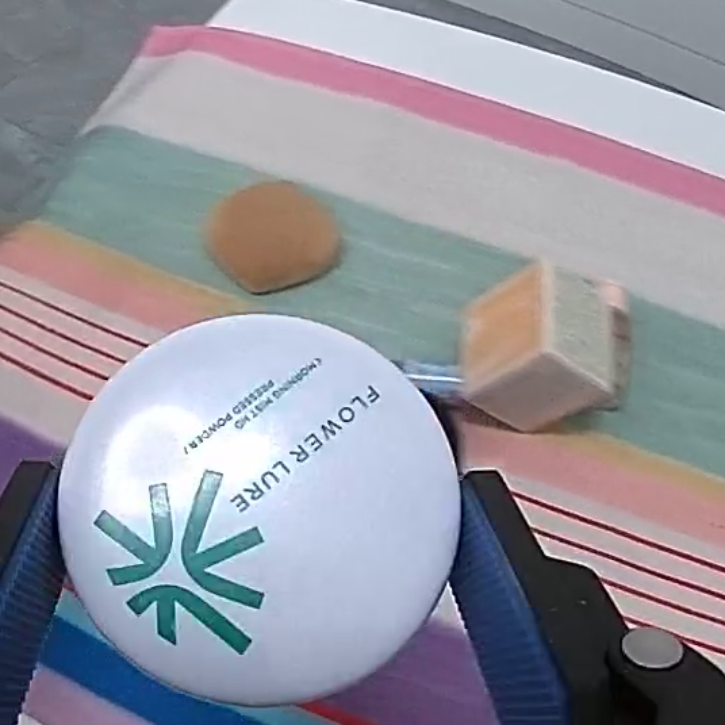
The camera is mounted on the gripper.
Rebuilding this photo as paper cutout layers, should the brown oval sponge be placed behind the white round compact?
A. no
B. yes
B. yes
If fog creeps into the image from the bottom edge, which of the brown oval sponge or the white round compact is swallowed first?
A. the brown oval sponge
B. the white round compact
B. the white round compact
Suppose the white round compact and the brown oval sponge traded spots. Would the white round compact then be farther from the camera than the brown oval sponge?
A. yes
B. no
A. yes
